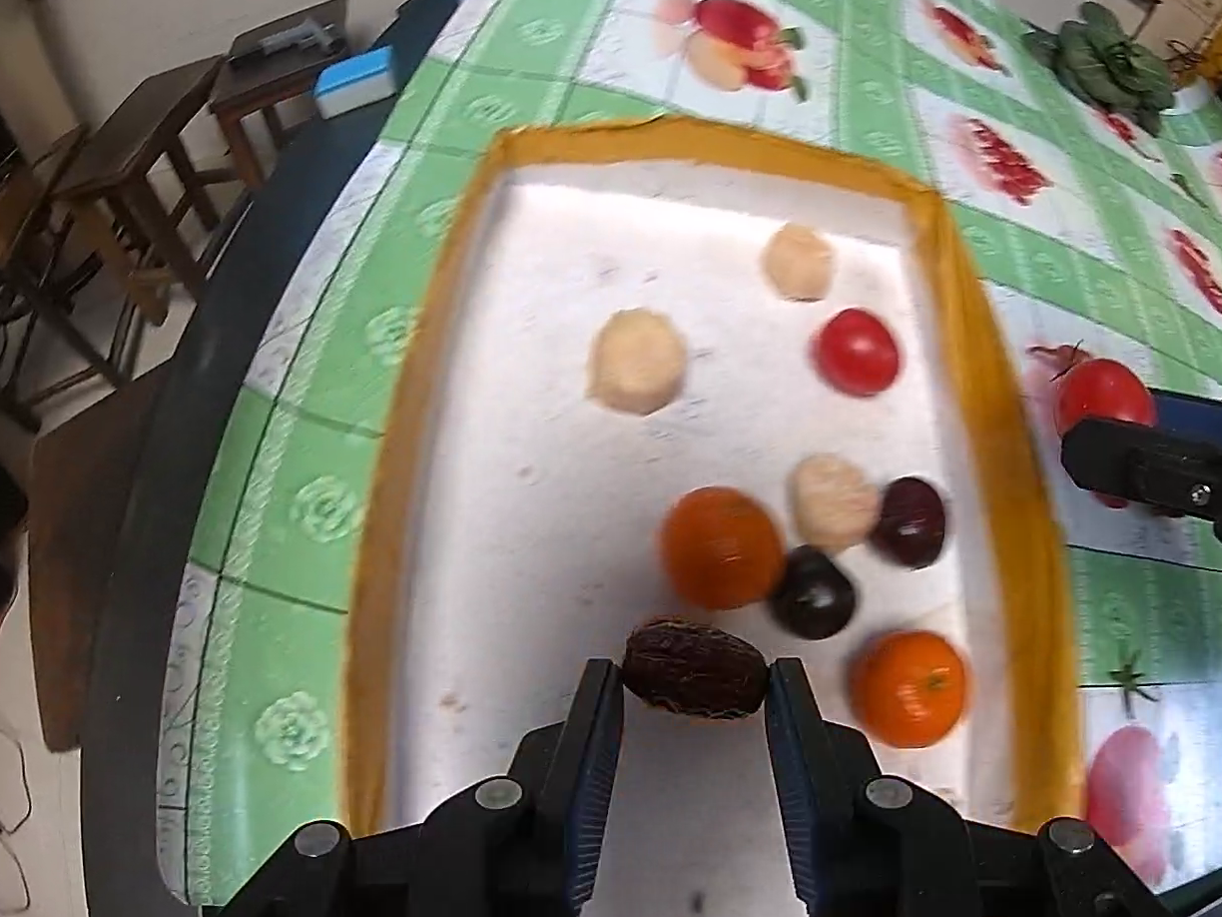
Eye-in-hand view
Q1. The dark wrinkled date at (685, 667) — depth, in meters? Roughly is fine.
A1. 0.11m

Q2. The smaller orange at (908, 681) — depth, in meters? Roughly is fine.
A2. 0.16m

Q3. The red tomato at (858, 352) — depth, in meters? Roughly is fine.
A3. 0.20m

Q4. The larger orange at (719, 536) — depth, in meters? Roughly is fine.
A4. 0.16m

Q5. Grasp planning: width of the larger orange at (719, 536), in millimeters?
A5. 32mm

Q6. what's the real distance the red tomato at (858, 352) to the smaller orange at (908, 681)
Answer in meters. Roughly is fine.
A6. 0.11m

